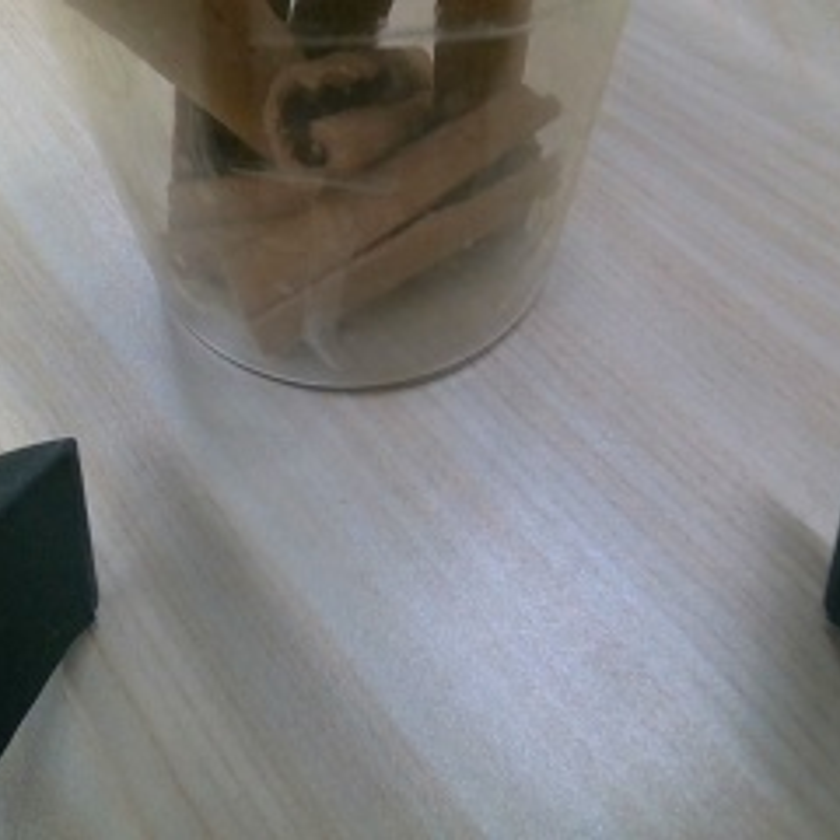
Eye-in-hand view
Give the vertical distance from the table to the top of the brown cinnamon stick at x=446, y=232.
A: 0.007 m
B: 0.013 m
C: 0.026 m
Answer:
C: 0.026 m
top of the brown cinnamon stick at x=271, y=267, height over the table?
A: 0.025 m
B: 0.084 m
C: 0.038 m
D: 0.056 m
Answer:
C: 0.038 m
